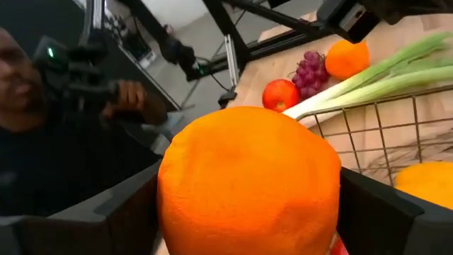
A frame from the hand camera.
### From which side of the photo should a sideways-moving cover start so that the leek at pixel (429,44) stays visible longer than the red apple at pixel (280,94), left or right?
left

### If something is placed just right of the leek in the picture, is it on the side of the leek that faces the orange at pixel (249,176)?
no

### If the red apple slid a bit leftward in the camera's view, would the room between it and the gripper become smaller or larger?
smaller

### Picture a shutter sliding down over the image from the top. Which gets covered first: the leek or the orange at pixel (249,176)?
the leek

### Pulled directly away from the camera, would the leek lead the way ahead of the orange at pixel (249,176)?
yes

